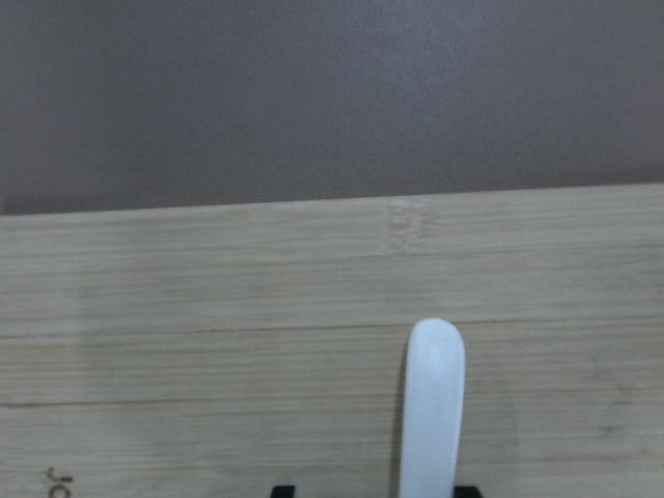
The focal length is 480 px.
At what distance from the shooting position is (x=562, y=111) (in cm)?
16.9

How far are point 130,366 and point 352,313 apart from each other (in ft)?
0.24

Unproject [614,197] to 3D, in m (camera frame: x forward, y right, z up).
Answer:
(0.152, 0.089, 0.016)

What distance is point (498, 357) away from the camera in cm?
15.2

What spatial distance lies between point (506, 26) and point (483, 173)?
0.05 meters

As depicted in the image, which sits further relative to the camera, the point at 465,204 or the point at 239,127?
the point at 239,127

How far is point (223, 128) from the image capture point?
17.4cm

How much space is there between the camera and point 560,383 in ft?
0.49

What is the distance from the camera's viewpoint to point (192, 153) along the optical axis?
174mm

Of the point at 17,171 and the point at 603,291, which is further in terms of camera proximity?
the point at 17,171

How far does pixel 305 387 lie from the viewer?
15.4cm

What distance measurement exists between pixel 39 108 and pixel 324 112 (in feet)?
0.34

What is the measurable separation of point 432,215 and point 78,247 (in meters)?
0.12

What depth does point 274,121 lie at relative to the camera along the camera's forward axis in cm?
17.3

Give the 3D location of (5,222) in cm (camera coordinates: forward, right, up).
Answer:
(15.9, -10.9, 0.8)

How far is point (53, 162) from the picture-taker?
0.578ft

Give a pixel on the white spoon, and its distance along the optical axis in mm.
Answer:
(433, 414), 138 mm
